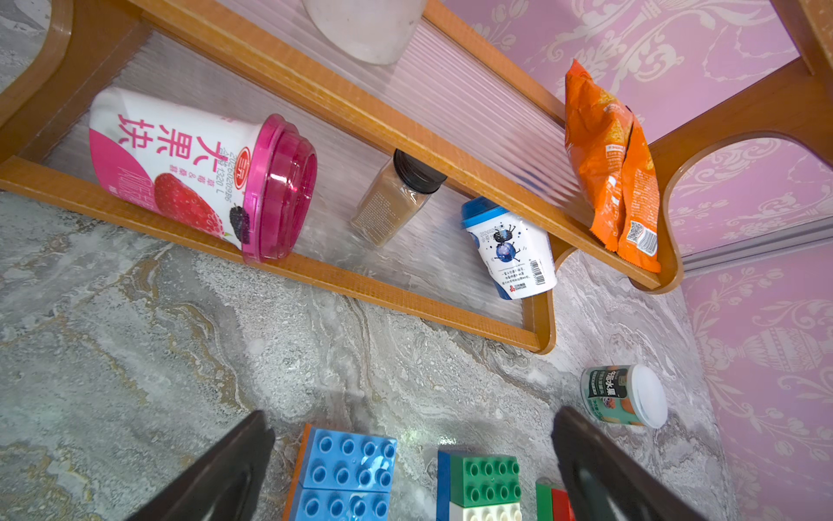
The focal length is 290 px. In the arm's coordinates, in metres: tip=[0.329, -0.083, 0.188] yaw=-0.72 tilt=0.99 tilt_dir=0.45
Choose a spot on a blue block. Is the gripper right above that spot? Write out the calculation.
Blue block: at (345, 469)
Spot straight below the gripper: (300, 405)
Offset right in the image ≈ 0.026 m
Offset up in the image ≈ -0.037 m
Image right, in the arm's axes = (cos(yaw), sin(yaw)) = (cos(-0.72), sin(-0.72)) = (0.752, -0.659)
Image up, in the arm's axes = (-sin(yaw), cos(yaw)) = (0.659, 0.752)
Move = offset right * image right + offset up * image up = 0.026 * (0.752, -0.659) + (-0.037) * (0.659, 0.752) = (-0.005, -0.045) m
Target = tip + move = (0.329, -0.083) + (-0.005, -0.045) = (0.324, -0.128) m
Length of the move = sqrt((-0.005)^2 + (-0.045)^2) = 0.045 m
Lined up (within 0.02 m)? 0.045 >= 0.02, so no
